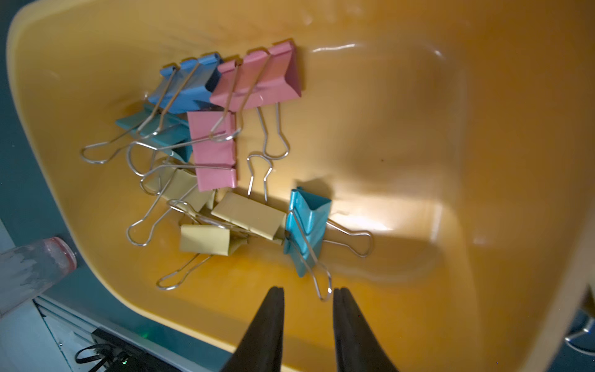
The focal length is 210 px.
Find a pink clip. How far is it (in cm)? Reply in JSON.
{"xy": [277, 87], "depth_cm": 11.3}
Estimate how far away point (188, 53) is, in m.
0.128
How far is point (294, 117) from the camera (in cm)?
13.2
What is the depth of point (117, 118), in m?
0.141
